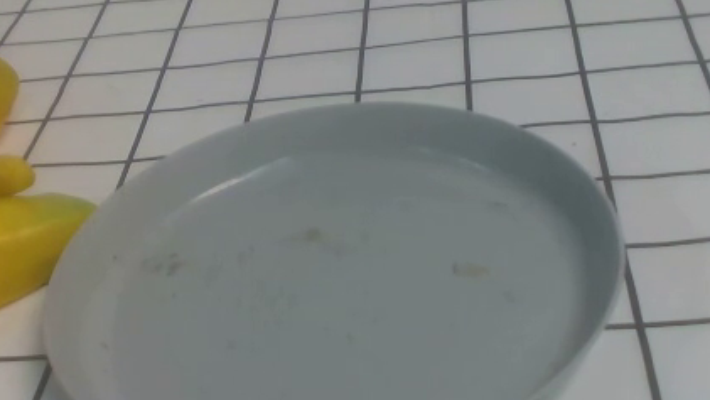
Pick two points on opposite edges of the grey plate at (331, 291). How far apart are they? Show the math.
Real span ≈ 18.3 cm
Opposite edges: (46, 298), (618, 298)
Span in the image = 618 − 46 = 572 px
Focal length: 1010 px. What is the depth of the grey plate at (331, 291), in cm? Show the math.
Distance from the camera = focal length × real span / span in the image = 1010 × 18.3 / 572 = 32.3 cm
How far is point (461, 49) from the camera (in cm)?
45.4
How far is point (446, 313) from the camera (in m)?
0.326
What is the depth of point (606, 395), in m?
0.296
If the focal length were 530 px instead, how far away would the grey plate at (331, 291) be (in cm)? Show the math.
Distance from the camera = focal length × real span / span in the image = 530 × 18.3 / 572 = 17.0 cm
